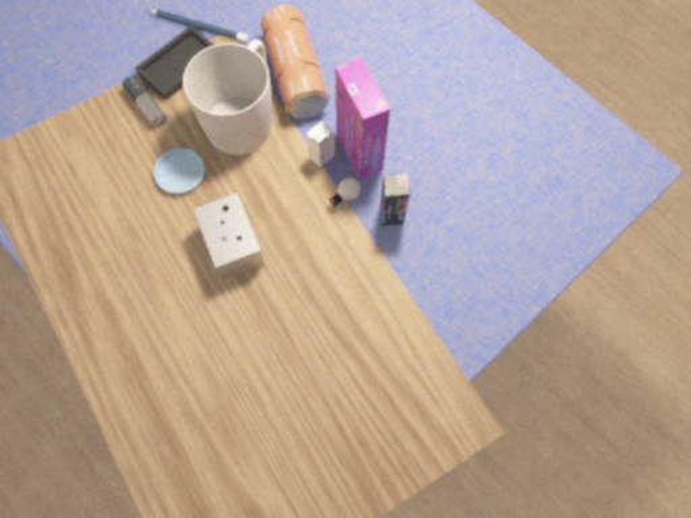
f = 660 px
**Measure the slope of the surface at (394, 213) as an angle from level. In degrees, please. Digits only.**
90

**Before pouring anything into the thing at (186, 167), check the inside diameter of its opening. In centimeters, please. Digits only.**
5

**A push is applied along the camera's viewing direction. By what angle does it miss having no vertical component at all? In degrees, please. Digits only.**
69

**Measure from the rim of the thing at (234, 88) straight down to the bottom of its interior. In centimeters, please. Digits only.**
9

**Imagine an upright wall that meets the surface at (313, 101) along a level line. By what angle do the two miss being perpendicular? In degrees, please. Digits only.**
89

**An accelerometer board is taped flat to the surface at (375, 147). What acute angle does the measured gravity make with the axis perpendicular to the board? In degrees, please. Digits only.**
90

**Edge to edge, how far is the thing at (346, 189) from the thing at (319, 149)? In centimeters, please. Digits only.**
3

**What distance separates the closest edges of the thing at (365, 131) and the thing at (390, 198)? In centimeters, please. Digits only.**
4

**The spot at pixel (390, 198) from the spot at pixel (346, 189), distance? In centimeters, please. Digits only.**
7

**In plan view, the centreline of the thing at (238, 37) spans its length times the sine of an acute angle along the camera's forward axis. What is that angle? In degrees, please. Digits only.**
19

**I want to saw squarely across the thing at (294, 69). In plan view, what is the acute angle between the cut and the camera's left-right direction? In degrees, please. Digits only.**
17

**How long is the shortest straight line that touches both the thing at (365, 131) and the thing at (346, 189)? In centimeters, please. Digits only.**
1

